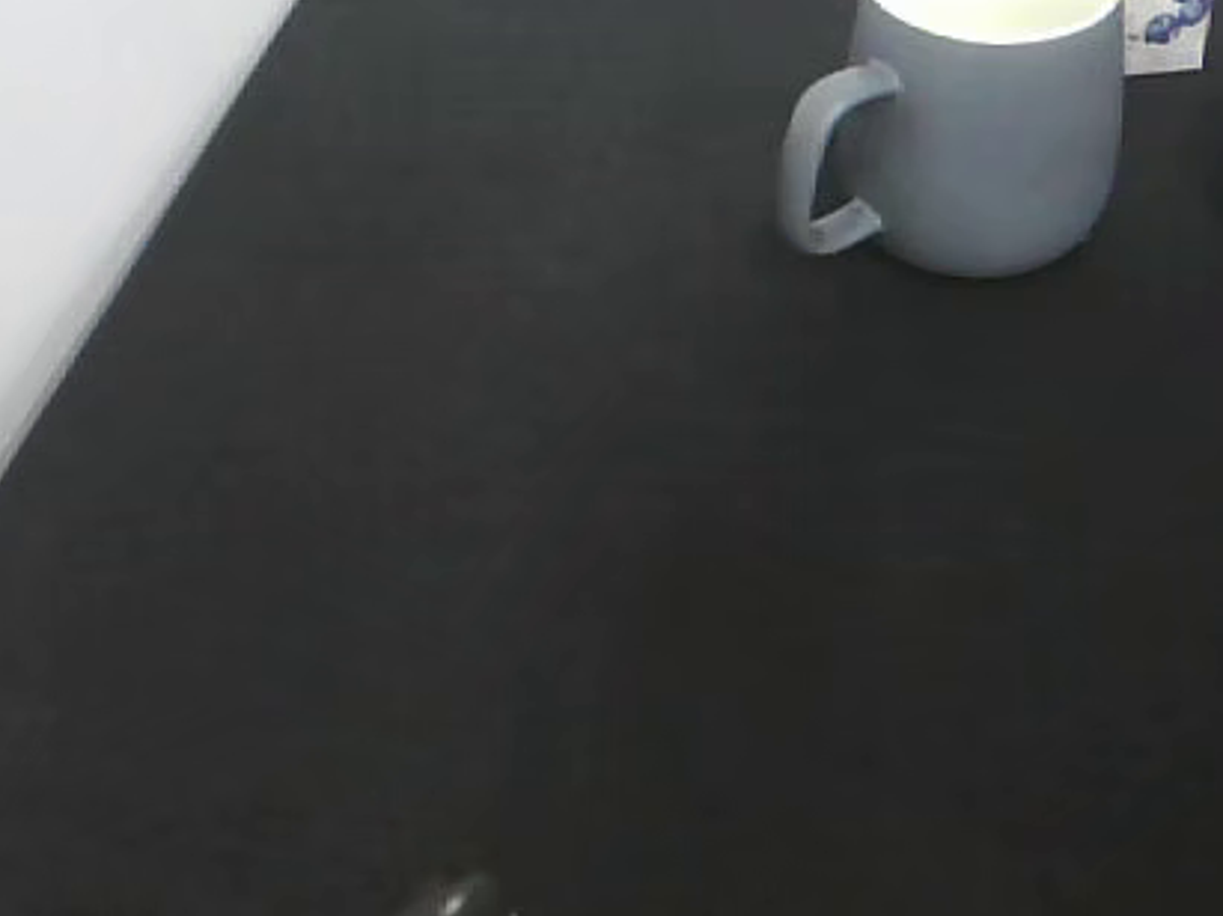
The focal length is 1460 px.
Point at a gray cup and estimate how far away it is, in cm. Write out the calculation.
Position in the image: (983, 87)
Edges: (804, 94), (1119, 109)
Size in the image = sqrt((1119 - 804)^2 + (109 - 94)^2) = 315 px
Actual size: about 9.6 cm
Distance from the camera = focal length * actual size / size in the image = 1460 * 9.6 / 315 = 44.5 cm
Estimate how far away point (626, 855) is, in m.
0.318
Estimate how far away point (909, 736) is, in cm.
33.9
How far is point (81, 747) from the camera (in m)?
0.336
